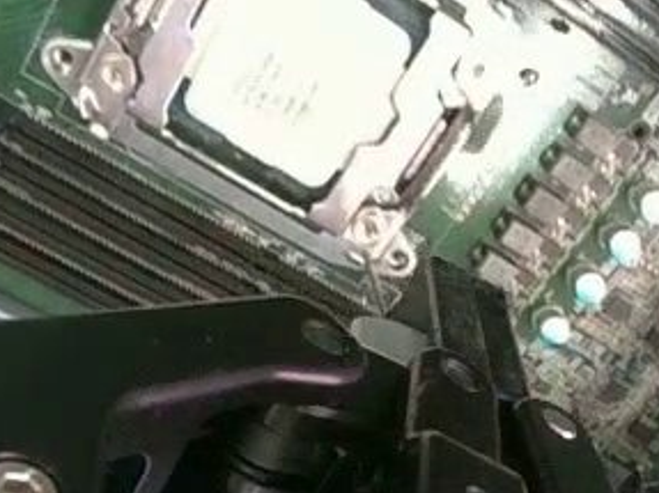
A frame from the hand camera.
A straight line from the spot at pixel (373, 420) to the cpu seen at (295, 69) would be 123 millimeters long.
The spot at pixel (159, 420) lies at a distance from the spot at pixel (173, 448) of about 6 millimeters.
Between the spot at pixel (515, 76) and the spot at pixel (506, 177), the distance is 25 millimeters.
